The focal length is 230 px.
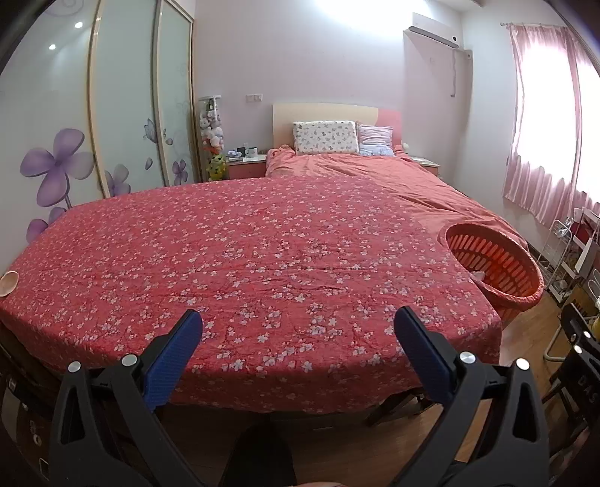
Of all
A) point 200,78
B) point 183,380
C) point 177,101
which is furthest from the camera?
point 200,78

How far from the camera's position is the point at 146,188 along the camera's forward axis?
4.559 feet

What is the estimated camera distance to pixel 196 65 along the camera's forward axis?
182.3cm

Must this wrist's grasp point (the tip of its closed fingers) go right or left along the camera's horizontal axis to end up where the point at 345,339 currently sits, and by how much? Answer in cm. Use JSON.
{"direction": "right", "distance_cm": 4.7}

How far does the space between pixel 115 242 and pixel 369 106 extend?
2784 mm

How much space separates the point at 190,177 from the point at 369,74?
235.7cm

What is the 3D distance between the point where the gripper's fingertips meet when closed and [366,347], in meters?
0.123

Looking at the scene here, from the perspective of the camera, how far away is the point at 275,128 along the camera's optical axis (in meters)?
2.267

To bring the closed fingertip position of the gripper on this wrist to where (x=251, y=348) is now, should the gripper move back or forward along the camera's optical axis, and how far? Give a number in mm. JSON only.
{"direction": "forward", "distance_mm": 78}

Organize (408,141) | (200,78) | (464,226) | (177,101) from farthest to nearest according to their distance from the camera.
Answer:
1. (408,141)
2. (200,78)
3. (177,101)
4. (464,226)

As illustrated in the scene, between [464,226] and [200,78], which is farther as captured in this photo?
[200,78]

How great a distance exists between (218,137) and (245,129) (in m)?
0.329

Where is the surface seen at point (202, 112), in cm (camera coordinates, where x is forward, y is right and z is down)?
(201.0, -102.4, -140.3)

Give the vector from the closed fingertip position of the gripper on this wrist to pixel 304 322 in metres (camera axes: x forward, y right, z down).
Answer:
(0.107, 0.006, 0.048)

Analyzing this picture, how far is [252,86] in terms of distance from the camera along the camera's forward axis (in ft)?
6.794

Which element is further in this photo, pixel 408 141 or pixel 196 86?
pixel 408 141

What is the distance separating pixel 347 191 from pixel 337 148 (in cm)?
187.7

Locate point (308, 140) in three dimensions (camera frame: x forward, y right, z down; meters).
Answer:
(2.191, 0.094, -1.060)

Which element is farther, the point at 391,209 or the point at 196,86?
the point at 196,86

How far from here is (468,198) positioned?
1.357 m

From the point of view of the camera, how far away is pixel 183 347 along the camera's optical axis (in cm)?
8.6

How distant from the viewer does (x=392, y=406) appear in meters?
0.528

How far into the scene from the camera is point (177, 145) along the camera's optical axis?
182.0 centimetres

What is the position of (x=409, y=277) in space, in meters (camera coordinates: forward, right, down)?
(0.295, 0.154, 0.046)

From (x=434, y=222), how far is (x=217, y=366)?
106.9cm

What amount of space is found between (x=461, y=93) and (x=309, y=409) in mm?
3779

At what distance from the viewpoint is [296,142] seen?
7.193 feet
